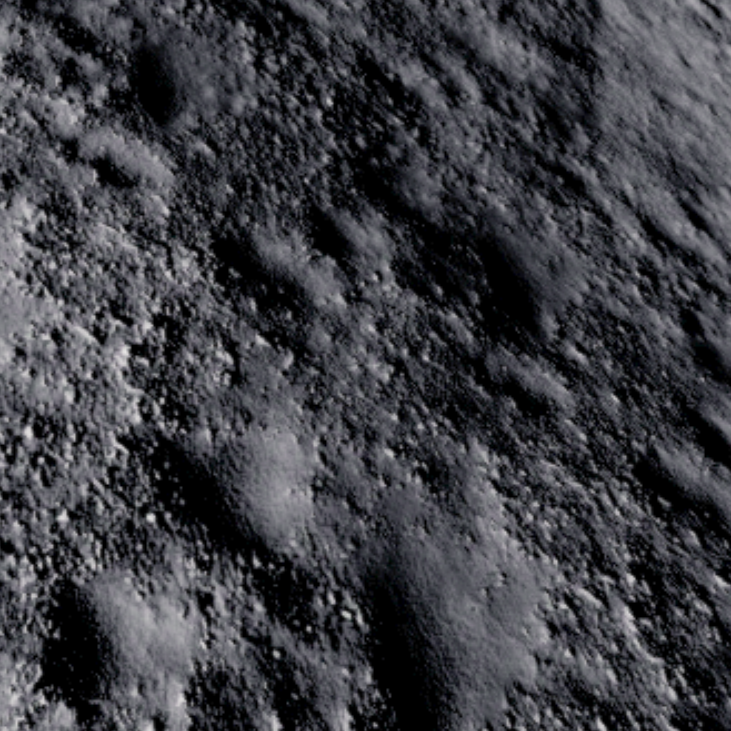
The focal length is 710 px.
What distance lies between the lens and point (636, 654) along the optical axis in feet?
16.8

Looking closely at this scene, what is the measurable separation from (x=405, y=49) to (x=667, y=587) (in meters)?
7.35

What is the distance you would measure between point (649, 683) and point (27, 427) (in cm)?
451

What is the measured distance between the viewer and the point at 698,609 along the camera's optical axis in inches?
219

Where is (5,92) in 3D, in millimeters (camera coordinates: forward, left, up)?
(6229, 3245, 2460)

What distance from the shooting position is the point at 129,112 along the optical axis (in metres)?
6.63

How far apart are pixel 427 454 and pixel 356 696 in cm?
191

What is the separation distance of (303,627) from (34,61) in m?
5.74

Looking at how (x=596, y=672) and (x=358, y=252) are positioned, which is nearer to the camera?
(x=596, y=672)

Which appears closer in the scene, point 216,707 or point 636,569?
point 216,707

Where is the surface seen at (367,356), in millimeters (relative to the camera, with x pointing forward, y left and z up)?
(5942, -7, 79)

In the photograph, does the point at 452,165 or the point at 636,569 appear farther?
the point at 452,165

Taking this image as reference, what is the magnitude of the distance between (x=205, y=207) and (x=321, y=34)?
394 cm

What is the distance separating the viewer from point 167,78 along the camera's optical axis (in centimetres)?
718

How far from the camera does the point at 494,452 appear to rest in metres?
5.87

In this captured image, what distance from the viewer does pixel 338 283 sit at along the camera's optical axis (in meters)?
6.35

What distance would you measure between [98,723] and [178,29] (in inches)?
276

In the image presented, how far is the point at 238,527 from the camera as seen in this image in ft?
15.1

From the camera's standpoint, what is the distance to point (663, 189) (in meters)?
10.00

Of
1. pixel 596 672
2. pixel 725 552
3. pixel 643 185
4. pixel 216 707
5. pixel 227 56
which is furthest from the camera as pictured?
pixel 643 185

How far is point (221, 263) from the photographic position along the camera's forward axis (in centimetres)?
590

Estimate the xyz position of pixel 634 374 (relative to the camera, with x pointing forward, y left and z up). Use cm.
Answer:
(717, -266, -8)

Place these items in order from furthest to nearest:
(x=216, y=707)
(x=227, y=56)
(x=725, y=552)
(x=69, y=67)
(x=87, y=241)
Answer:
(x=227, y=56) > (x=69, y=67) > (x=725, y=552) > (x=87, y=241) > (x=216, y=707)
